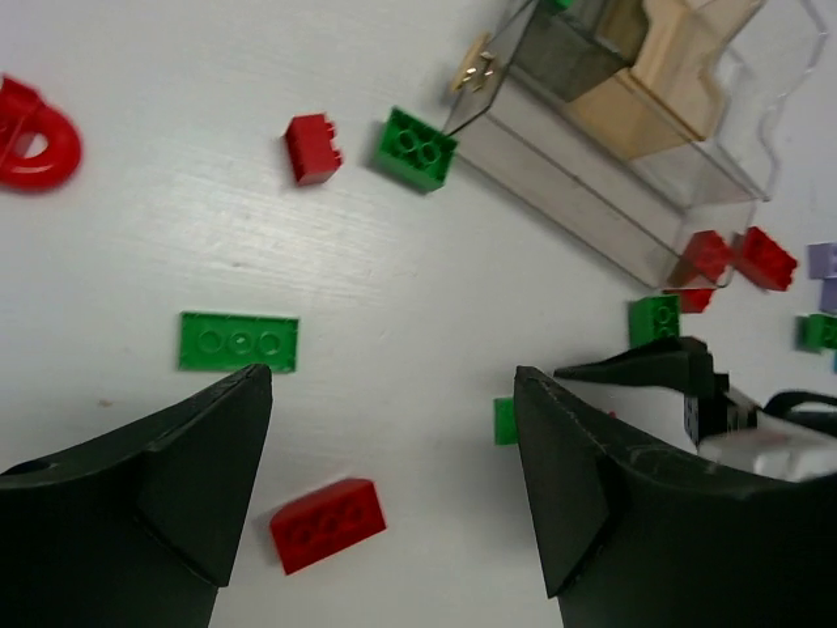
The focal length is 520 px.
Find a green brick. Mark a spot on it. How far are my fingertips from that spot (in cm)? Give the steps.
Where the fingertips would meet: at (390, 376), depth: about 14.9 cm
Green brick: at (216, 340), depth: about 28.8 cm
Forward = object depth - fingertip depth = 28.8 - 14.9 = 13.9 cm
Right of the fingertips: about -10.3 cm
Down from the fingertips: about -0.4 cm
Distance = sqrt(forward^2 + right^2 + down^2) = sqrt(13.9^2 + (-10.3)^2 + (-0.4)^2) = 17.3 cm
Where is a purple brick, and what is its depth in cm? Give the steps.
Pixel: (820, 254)
Edge pixels: (822, 244), (822, 278)
Apparent size = 278 - 244 = 34 px
Actual size: about 3.2 cm
Depth = focal length * actual size / apparent size = 520 * 3.2 / 34 = 48.9 cm
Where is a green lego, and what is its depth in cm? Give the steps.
Pixel: (655, 314)
Edge pixels: (629, 322), (679, 319)
Apparent size = sqrt((679 - 629)^2 + (322 - 319)^2) = 50 px
Actual size: about 3.9 cm
Depth = focal length * actual size / apparent size = 520 * 3.9 / 50 = 40.6 cm
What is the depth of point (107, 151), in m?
0.271
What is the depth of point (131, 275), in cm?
27.6
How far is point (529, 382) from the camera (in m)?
0.131
